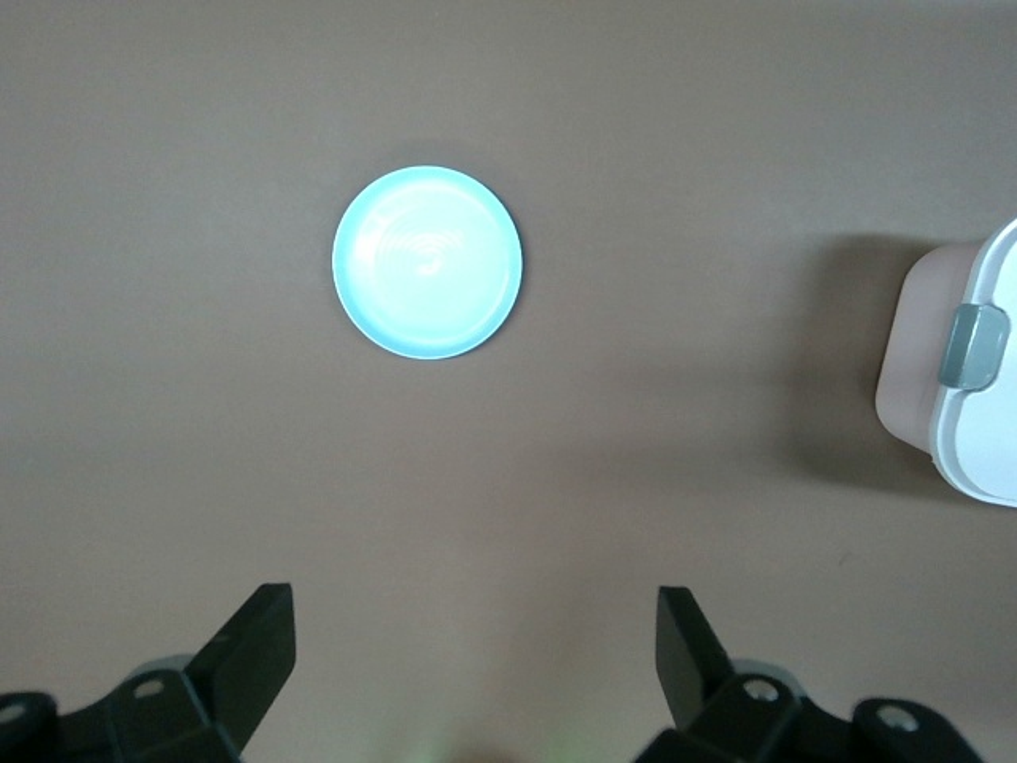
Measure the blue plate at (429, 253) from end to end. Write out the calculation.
Actual size ≈ 18.3 cm
Endpoints: (427, 167), (427, 358)
Size in the image = 358 - 167 = 191 px
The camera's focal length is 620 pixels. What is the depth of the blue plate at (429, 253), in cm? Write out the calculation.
Depth = focal length · actual size / size in the image = 620 · 18.3 / 191 = 59.4 cm
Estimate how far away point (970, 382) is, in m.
0.466
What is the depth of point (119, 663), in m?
0.693
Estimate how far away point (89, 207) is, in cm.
61.2
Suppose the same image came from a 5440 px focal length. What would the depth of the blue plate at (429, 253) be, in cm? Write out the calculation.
Depth = focal length · actual size / size in the image = 5440 · 18.3 / 191 = 521.2 cm
